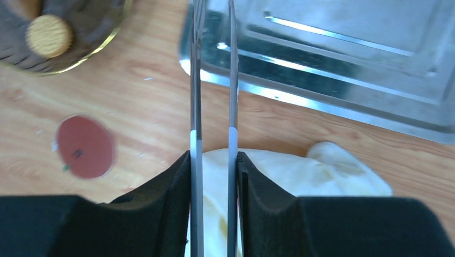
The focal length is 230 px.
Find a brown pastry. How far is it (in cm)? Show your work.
Pixel: (49, 33)
Edge pixels: (33, 51), (64, 21)
Apparent size = √((64 - 33)² + (51 - 21)²) = 43 px
True size ≈ 5.2 cm
Distance = focal length × true size / apparent size = 230 × 5.2 / 43 = 27.8 cm
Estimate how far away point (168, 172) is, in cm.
10.7
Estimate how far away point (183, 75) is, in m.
0.28
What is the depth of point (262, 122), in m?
0.28
